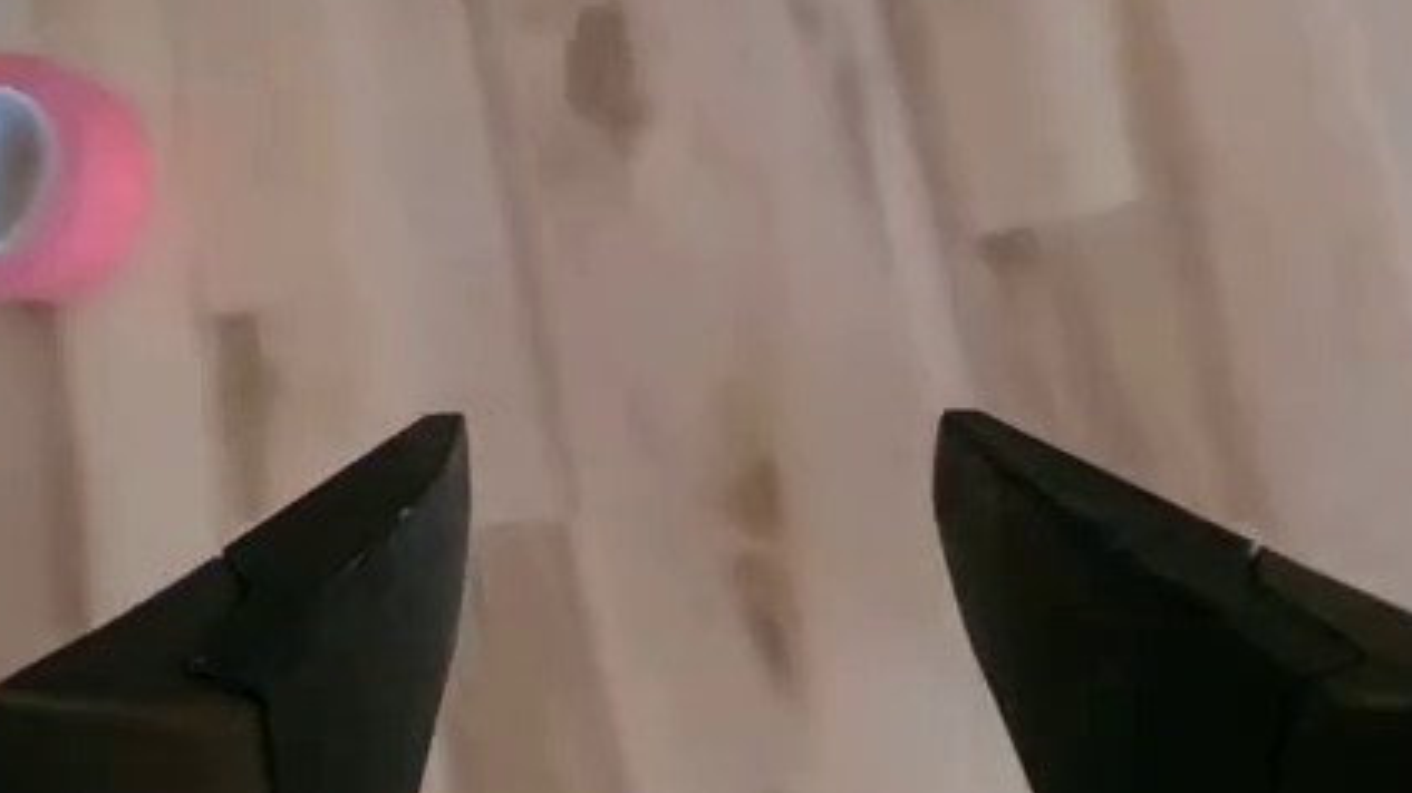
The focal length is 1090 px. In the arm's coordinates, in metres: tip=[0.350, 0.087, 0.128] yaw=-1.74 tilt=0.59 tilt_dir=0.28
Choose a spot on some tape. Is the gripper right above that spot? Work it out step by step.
Tape: pixel (41, 229)
Where the gripper would land: (833, 450)
Offset right in the image ≈ -0.185 m
Offset up in the image ≈ 0.053 m
Image right, in the arm's axes = (cos(yaw), sin(yaw)) = (cos(-1.74), sin(-1.74)) = (-0.168, -0.986)
Image up, in the arm's axes = (-sin(yaw), cos(yaw)) = (0.986, -0.168)
Move = offset right × image right + offset up × image up = -0.185 × (-0.168, -0.986) + 0.053 × (0.986, -0.168) = (0.083, 0.174) m
New position = tip + move = (0.350, 0.087) + (0.083, 0.174) = (0.433, 0.261) m
Distance to move = √(0.083² + 0.174²) = 0.193 m
Lined up (within 0.02 m)? 0.193 ≥ 0.02, so no
